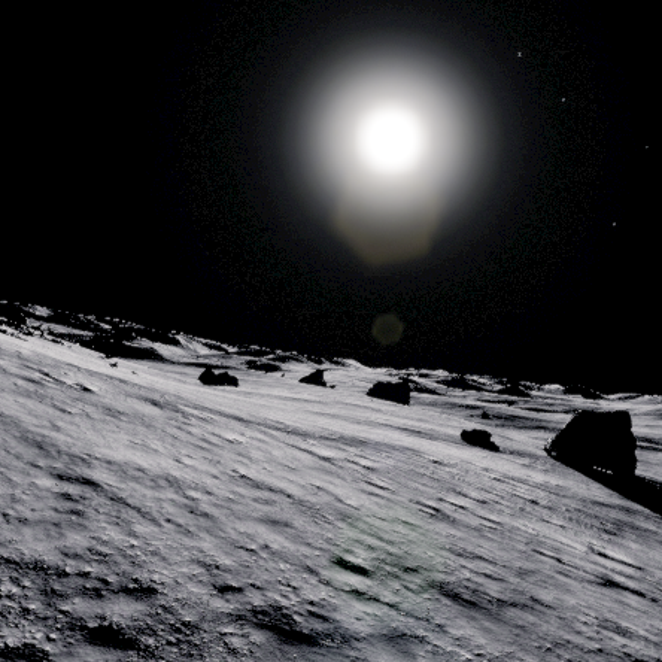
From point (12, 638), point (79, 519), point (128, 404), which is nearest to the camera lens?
point (12, 638)

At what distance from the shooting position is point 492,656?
23.6 ft

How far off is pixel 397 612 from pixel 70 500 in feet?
21.1

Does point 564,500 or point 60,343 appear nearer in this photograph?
point 564,500

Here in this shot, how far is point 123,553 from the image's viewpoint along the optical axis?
790 cm

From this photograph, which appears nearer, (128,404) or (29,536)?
(29,536)

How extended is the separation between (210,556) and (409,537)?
18.0 feet

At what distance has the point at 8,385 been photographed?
1585 centimetres

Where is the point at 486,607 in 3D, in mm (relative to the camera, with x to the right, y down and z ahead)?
(3181, 5706, 8858)

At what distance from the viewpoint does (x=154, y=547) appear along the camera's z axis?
829 centimetres

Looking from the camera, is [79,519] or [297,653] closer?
[297,653]

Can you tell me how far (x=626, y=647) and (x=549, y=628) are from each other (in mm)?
1751

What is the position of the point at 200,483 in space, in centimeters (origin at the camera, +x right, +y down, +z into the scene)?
(-314, 387, 1183)

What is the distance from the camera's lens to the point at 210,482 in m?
12.1

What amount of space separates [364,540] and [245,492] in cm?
327

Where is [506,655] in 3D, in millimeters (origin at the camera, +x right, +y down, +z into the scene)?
(3005, 5622, 7329)

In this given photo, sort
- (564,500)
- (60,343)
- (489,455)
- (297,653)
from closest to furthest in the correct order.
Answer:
(297,653) < (564,500) < (489,455) < (60,343)

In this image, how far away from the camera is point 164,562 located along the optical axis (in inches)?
311

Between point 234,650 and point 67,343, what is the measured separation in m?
56.7

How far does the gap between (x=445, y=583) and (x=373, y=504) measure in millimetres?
4416

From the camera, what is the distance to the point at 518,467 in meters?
32.4

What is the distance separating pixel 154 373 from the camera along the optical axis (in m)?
54.2

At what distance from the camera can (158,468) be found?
12.1 meters
